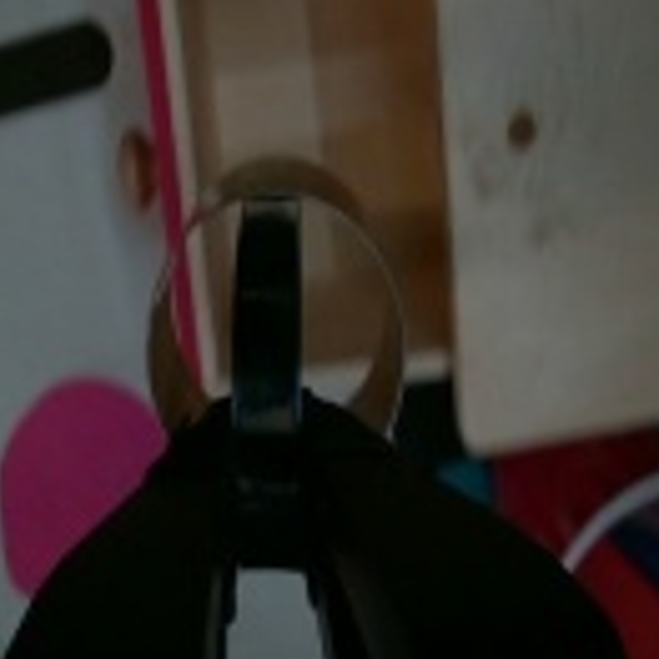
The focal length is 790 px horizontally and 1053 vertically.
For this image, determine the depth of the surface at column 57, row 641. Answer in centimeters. About 7.3 centimeters from the camera.
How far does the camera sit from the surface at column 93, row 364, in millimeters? It's about 360 millimeters away.
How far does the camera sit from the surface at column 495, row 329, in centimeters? 27.3 centimeters, roughly.
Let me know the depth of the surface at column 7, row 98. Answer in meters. 0.330 meters or so.
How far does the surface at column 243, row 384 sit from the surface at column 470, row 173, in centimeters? Around 16.3 centimeters.
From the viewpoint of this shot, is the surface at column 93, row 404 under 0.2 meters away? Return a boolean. False
